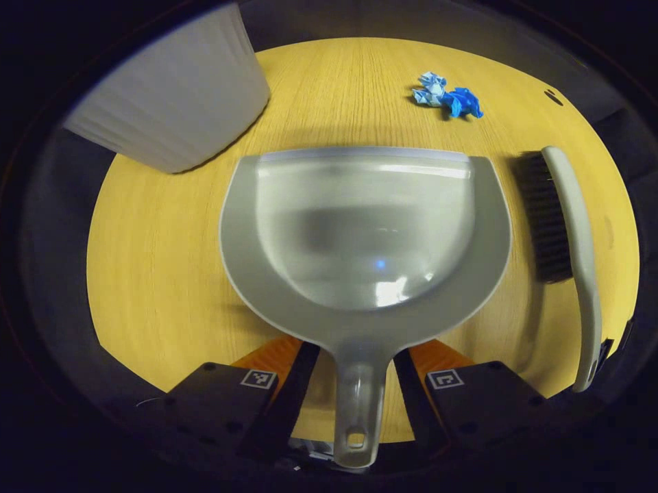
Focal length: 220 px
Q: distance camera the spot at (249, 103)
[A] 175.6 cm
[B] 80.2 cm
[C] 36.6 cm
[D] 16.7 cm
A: [D] 16.7 cm
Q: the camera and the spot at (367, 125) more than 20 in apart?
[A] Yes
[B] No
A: [B] No
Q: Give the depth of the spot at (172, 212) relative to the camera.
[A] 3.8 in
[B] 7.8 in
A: [B] 7.8 in
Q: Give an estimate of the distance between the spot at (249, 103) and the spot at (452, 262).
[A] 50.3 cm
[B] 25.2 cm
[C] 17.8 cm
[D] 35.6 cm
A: [B] 25.2 cm
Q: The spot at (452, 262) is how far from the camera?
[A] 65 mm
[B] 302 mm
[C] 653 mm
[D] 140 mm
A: [D] 140 mm
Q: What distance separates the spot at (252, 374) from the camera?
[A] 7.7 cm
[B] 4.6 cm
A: [A] 7.7 cm
